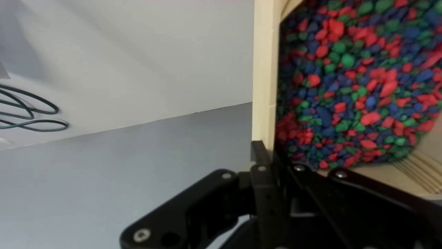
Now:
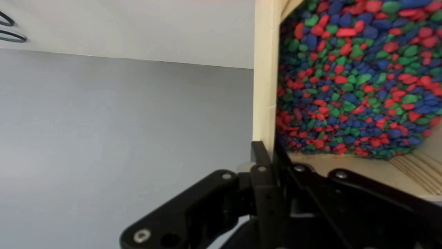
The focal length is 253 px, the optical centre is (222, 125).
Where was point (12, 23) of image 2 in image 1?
[57, 110]
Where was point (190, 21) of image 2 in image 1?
[224, 57]
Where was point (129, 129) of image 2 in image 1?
[174, 187]
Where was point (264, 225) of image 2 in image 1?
on the gripper
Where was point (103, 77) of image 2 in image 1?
[141, 142]
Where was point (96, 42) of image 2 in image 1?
[132, 109]
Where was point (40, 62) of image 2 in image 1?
[80, 144]
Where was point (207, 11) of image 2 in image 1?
[240, 40]
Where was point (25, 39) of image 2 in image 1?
[67, 125]
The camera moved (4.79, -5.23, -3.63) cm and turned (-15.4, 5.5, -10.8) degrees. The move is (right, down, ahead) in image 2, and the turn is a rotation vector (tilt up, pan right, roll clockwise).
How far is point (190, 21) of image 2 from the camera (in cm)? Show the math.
In image 1: (224, 57)
Lens distortion: small
Corrected for the turn = (224, 57) rotated by (15.4, -5.5, 10.8) degrees = (220, -24)
Parallax in y = -24 − 21 = -45 px
Pixels from centre = -24 − 125 = -149 px
Depth = (focal length × move down − pixels from centre × move ahead) / parallax = (253 × (-5.23) − (-149) × (-3.63)) / (-45) = (-1323.19 − 540.87) / (-45) = -1864.06 / (-45) = 41.4 cm
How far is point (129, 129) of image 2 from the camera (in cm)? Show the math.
In image 1: (174, 187)
Lens distortion: small
Corrected for the turn = (174, 187) rotated by (15.4, -5.5, 10.8) degrees = (145, 106)
Parallax in y = 106 − 129 = -23 px
Pixels from centre = 106 − 125 = -19 px
Depth = (focal length × move down − pixels from centre × move ahead) / parallax = (253 × (-5.23) − (-19) × (-3.63)) / (-23) = (-1323.19 − 68.97) / (-23) = -1392.16 / (-23) = 60.5 cm
